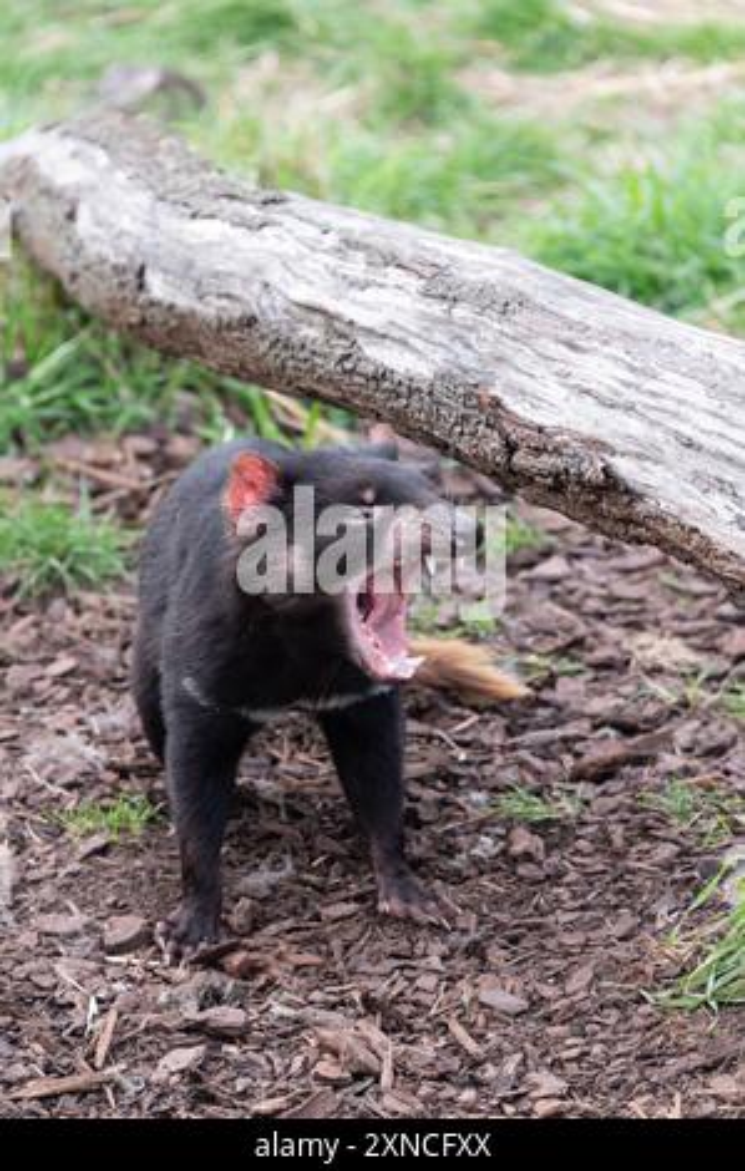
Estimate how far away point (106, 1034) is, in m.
3.491
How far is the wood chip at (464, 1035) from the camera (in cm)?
351.8
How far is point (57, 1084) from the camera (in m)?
3.348
